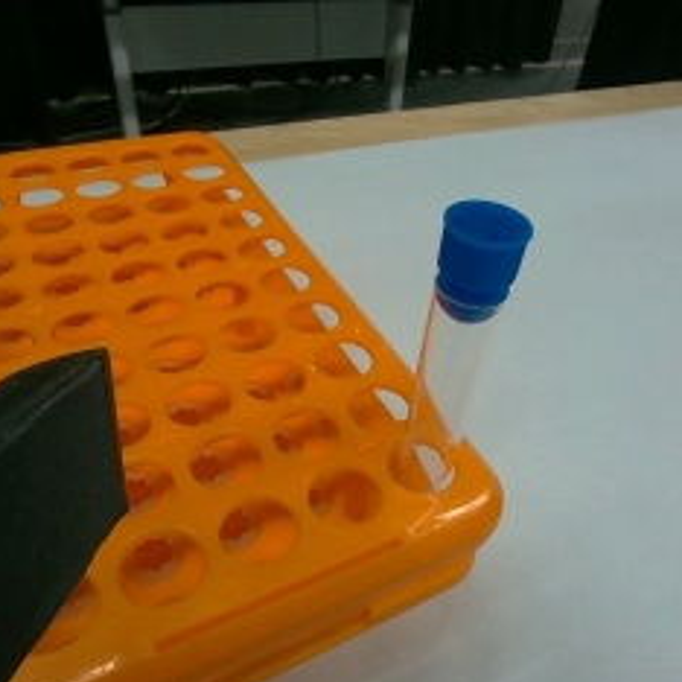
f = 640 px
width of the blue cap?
Around 1.4 centimetres across.
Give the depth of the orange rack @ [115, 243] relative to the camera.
The depth is 23.9 centimetres.
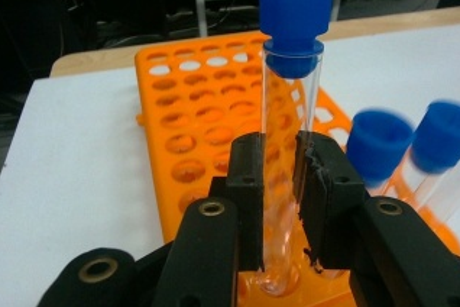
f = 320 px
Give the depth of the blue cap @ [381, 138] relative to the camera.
The depth is 8.3 centimetres.
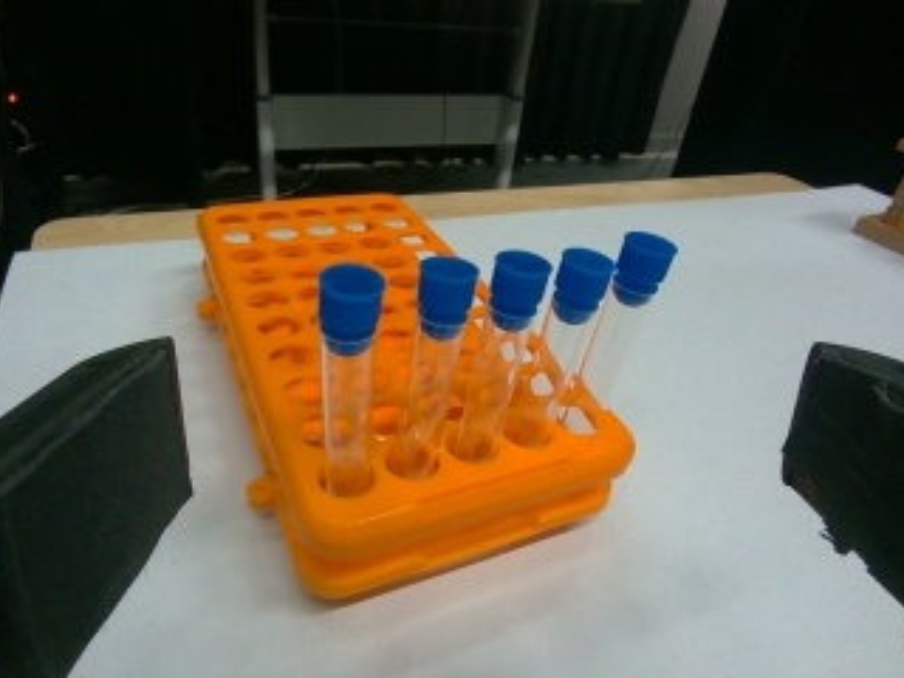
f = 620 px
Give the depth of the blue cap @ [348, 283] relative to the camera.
The depth is 15.1 centimetres.
